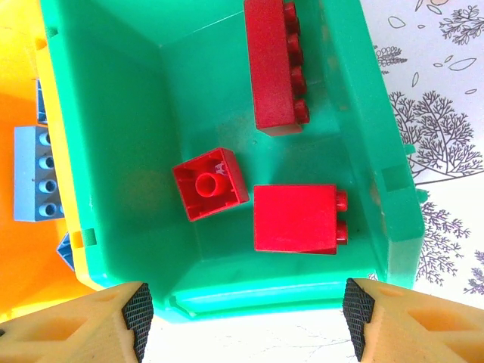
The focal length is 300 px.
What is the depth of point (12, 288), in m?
0.191
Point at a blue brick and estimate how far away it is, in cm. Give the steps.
Pixel: (38, 200)
Edges: (38, 126), (38, 221)
Apparent size = 221 − 126 = 95 px
Real size ≈ 6.3 cm
Depth = focal length × real size / apparent size = 300 × 6.3 / 95 = 19.9 cm
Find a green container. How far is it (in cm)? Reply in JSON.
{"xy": [153, 79], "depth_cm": 17.8}
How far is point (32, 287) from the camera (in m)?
0.201
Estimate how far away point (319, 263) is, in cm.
13.2
